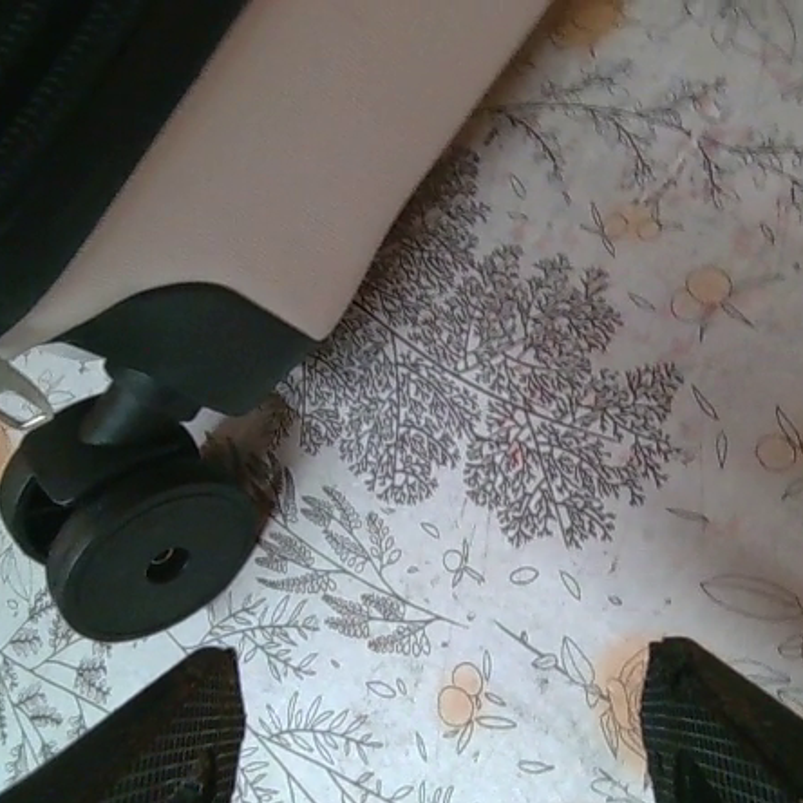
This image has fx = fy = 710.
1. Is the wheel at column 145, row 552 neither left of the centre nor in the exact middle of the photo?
No
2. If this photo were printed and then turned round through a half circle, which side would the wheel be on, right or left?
Right
